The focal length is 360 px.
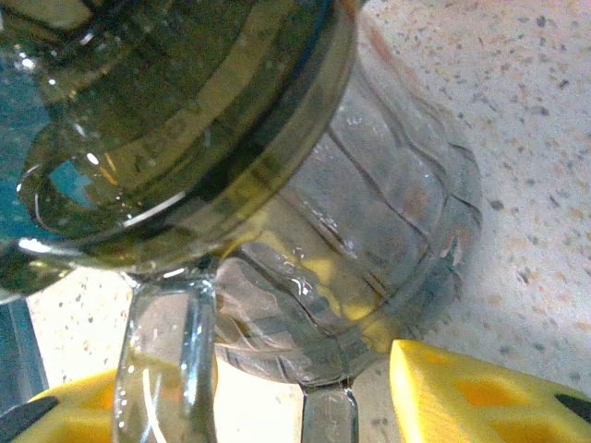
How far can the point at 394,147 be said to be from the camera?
0.087 m

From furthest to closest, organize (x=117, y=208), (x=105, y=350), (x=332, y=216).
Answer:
1. (x=105, y=350)
2. (x=332, y=216)
3. (x=117, y=208)

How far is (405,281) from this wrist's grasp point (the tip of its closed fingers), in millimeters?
35

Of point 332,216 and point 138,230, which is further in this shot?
point 332,216

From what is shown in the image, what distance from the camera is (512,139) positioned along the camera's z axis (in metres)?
0.121

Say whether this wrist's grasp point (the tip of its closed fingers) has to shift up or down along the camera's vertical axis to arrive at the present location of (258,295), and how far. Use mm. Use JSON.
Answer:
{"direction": "up", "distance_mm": 18}

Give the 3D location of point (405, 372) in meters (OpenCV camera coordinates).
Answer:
(0.024, 0.033, 0.080)

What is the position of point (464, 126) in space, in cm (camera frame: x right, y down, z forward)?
(6.0, -3.6, 13.0)

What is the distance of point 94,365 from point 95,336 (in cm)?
1.3

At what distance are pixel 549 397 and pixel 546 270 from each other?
0.054 meters

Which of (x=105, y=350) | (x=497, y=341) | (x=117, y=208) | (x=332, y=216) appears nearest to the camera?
(x=117, y=208)

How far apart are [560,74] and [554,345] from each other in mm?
90

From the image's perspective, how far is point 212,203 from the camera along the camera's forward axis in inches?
2.37

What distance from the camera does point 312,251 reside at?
0.081 meters

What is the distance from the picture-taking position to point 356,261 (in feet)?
0.287

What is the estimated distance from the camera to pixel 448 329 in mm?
109

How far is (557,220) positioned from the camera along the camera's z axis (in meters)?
0.108

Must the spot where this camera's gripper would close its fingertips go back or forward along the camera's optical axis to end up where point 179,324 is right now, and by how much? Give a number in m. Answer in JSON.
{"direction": "back", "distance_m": 0.036}

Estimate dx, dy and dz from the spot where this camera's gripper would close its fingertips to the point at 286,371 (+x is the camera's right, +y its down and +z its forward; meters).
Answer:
(-0.004, 0.008, 0.012)

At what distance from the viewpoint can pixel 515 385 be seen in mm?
66

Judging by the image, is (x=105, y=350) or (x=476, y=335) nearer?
(x=476, y=335)

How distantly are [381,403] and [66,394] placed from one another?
85mm

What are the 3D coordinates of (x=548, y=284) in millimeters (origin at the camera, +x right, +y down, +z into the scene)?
(72, 17, 103)

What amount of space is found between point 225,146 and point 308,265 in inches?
1.45

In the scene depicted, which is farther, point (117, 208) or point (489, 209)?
point (489, 209)

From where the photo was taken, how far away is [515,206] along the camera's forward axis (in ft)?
0.373

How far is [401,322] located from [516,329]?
0.032 m
